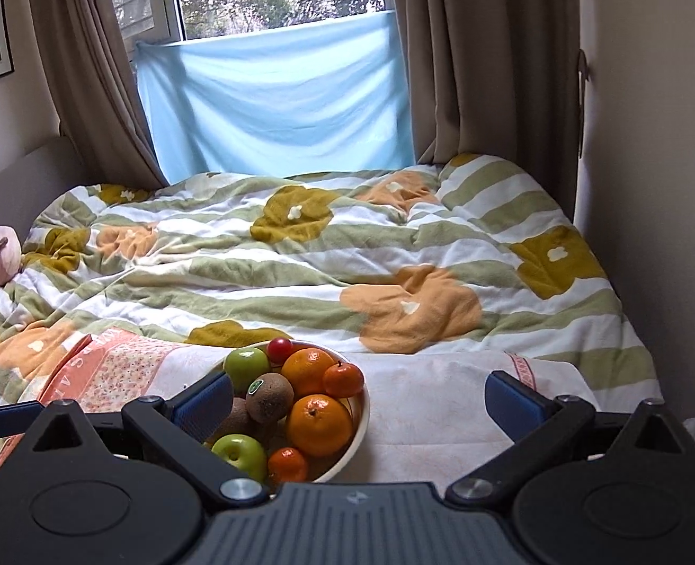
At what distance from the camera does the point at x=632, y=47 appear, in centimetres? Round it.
71 centimetres
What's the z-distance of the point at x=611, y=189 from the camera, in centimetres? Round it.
99 centimetres
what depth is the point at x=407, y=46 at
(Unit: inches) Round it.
43 inches
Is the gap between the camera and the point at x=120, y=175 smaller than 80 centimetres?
No
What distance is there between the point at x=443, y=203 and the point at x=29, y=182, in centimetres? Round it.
159 centimetres
